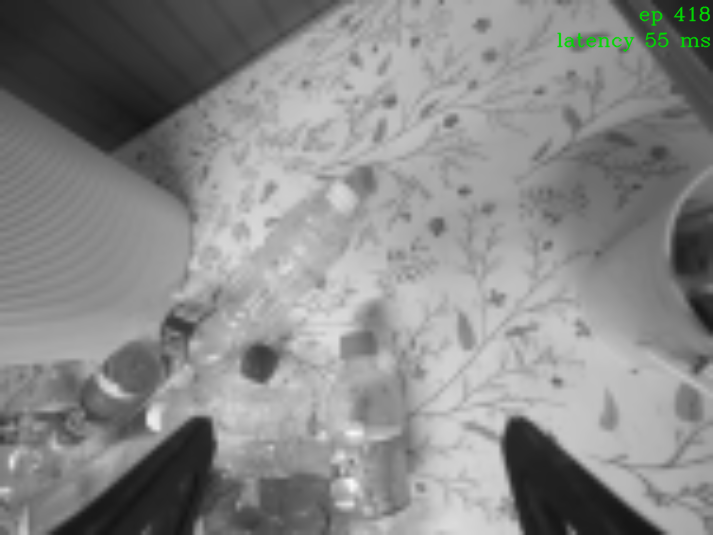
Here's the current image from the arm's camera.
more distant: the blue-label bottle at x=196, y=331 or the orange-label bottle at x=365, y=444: the blue-label bottle
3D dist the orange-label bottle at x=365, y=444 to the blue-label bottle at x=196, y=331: 18 cm
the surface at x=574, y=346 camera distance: 22 cm
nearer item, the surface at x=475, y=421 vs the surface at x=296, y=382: the surface at x=475, y=421
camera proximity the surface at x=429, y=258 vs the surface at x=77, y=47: the surface at x=429, y=258
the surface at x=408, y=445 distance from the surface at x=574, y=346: 15 cm
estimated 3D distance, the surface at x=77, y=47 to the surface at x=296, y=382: 51 cm
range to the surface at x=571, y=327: 23 cm
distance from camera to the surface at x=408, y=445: 25 cm
